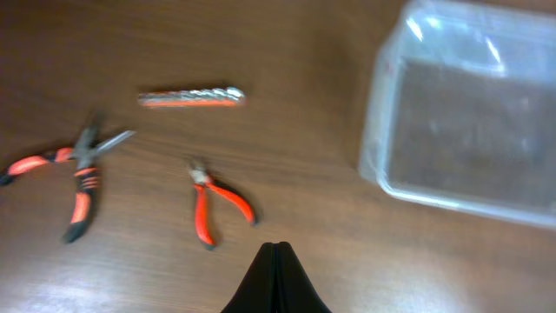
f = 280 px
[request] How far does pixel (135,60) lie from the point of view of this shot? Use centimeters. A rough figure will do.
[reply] 35 centimeters
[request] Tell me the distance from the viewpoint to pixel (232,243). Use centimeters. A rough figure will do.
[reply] 34 centimeters
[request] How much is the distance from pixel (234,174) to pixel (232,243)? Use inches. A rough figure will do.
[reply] 3 inches
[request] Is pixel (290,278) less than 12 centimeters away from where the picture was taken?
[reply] yes
